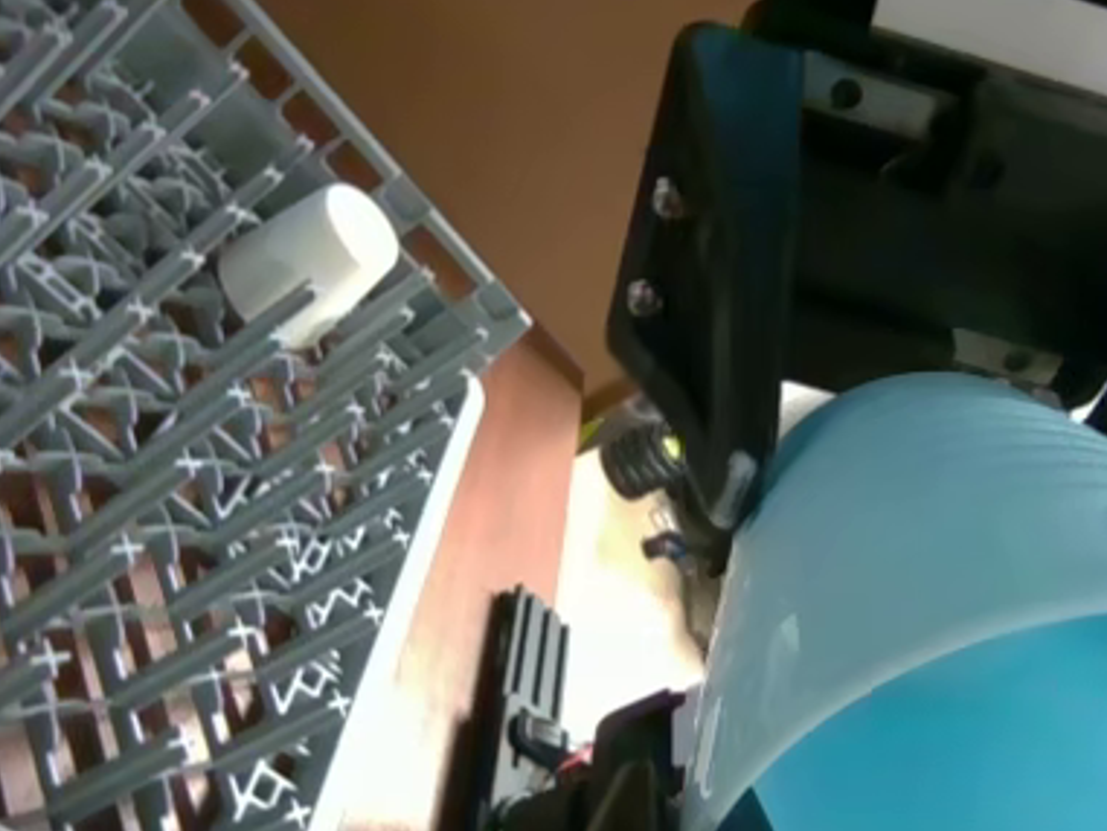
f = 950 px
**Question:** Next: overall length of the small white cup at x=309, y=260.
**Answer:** 10.6cm.

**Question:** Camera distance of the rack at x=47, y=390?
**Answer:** 41.0cm.

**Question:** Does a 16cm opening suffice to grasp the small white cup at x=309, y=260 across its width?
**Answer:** Yes.

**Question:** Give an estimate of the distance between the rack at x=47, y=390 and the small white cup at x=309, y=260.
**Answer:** 16.5cm.

